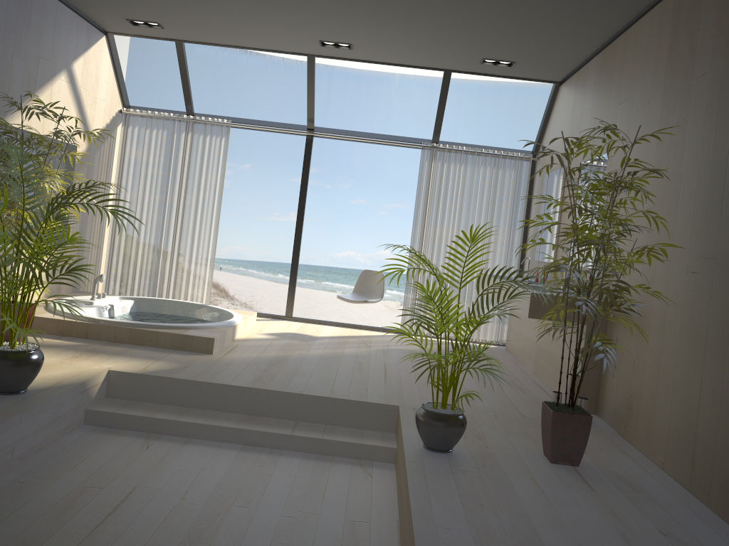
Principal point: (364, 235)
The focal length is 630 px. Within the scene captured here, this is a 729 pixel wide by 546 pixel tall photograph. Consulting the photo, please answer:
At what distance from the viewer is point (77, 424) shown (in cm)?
361

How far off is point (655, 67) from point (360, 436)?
2931 millimetres

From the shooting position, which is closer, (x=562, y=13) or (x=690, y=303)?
(x=690, y=303)

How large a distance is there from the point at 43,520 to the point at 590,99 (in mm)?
4718

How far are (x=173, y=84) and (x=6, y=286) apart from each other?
1367 centimetres

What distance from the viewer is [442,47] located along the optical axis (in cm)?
555

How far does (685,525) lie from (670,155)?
6.52 feet

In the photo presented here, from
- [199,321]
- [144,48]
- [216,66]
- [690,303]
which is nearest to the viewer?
[690,303]

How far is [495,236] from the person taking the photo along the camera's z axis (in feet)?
22.2

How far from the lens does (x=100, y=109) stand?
640 centimetres

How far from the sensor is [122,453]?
332 centimetres

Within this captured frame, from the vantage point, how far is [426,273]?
679cm

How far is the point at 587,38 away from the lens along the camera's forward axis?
4.91m

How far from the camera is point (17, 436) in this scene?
9.77 ft

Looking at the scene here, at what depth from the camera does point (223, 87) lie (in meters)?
16.5

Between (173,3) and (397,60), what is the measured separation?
2.11 meters

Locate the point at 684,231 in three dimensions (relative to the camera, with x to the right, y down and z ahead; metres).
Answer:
(1.69, -0.02, 3.33)

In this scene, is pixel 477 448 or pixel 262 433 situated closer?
pixel 477 448

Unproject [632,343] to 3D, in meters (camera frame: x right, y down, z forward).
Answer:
(1.62, 0.65, 3.82)

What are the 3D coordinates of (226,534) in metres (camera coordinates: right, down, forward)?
(-0.57, 1.23, 2.59)

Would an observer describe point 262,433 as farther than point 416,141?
No

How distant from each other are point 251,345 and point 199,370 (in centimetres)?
108

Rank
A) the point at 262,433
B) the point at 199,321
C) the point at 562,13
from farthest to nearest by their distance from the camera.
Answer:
1. the point at 199,321
2. the point at 562,13
3. the point at 262,433
